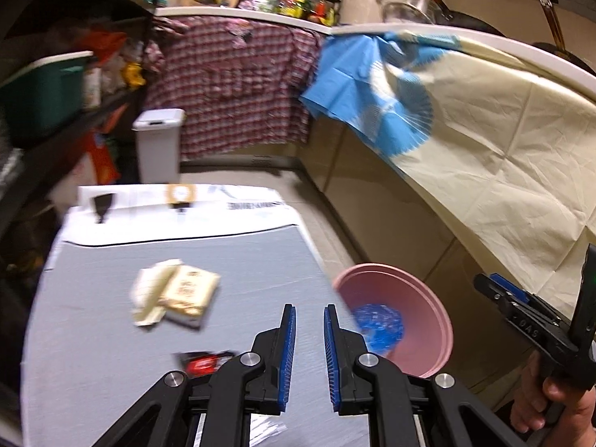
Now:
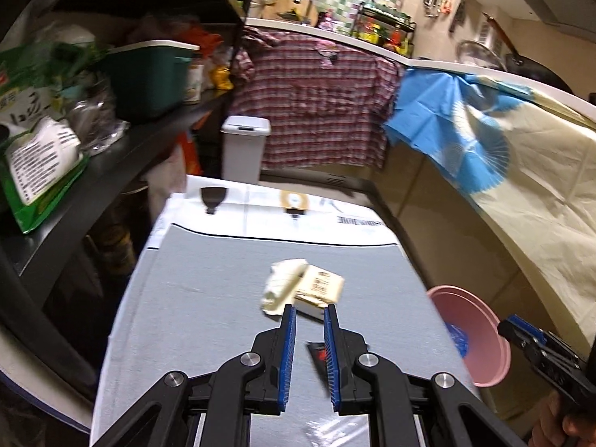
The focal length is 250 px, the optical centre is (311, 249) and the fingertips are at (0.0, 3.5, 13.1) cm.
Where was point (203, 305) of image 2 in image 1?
[85, 322]
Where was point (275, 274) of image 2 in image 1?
[141, 282]
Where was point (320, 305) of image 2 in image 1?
[187, 311]
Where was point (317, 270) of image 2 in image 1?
[187, 271]
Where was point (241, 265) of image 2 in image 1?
[121, 274]
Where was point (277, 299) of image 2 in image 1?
[144, 309]
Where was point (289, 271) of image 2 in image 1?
[153, 277]
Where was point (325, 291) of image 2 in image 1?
[192, 293]
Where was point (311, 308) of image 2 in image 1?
[178, 315]
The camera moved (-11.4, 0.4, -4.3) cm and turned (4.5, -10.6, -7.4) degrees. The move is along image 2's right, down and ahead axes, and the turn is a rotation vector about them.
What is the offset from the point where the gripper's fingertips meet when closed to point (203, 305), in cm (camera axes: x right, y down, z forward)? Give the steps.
Match in image 1: (85, 322)
Lens distortion: too large to triangulate
Depth ≈ 29.0 cm
Right of the camera ≈ -13.7 cm
Down from the camera ≈ 7.1 cm
Offset = (right, down, depth) - fingertips = (-13.7, 7.1, 29.0) - (0.0, 3.5, 13.1) = (-13.7, 3.6, 15.9) cm
Between the fingers? no
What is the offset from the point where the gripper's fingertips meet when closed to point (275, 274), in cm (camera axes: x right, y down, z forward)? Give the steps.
Match in image 1: (141, 282)
Lens distortion: too large to triangulate
Depth ≈ 31.5 cm
Right of the camera = (x - centre x) * depth / focal length = (275 - 311) * 31.5 / 250 = -4.5 cm
Down from the camera = (y - centre y) * depth / focal length = (274 - 249) * 31.5 / 250 = 3.1 cm
Offset = (right, down, depth) - fingertips = (-4.5, 3.1, 31.5) - (0.0, 3.5, 13.1) = (-4.5, -0.4, 18.4) cm
Between the fingers? no
